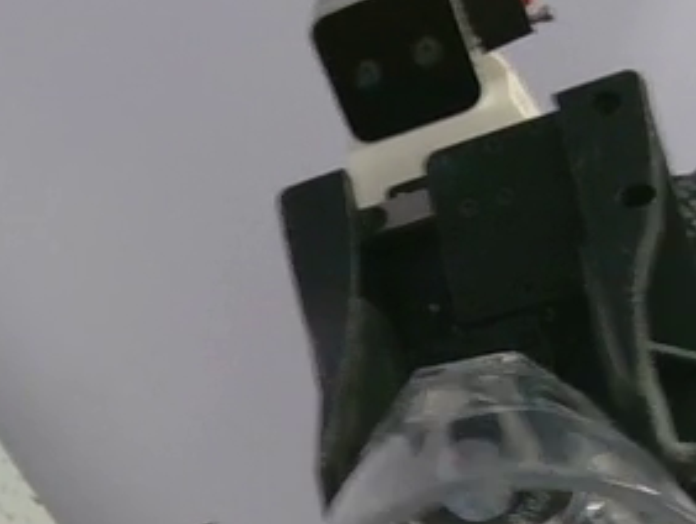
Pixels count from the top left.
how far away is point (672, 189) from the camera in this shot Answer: Looks like 23.9 cm.
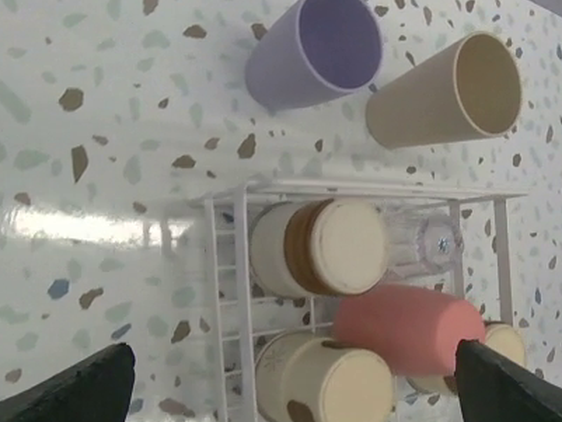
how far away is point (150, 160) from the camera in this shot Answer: Looks like 43.3 cm.
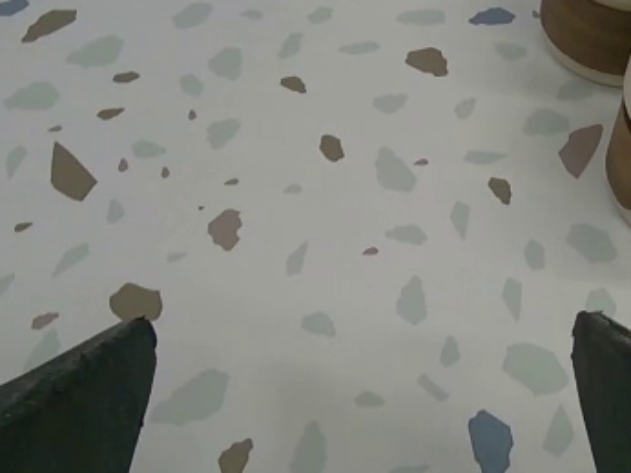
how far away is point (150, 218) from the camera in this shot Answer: Looks like 26.4 cm.
